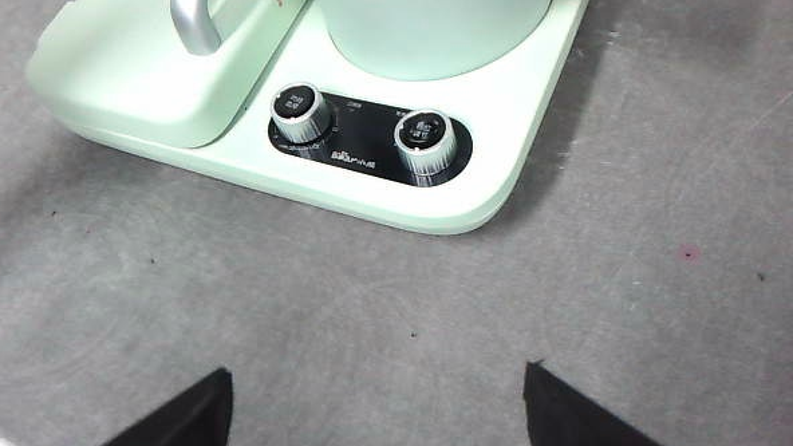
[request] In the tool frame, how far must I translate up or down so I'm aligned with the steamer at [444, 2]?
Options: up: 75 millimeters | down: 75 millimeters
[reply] up: 75 millimeters
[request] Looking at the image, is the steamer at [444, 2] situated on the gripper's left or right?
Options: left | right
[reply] right
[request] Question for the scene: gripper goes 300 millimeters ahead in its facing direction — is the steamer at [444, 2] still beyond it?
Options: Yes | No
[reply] No
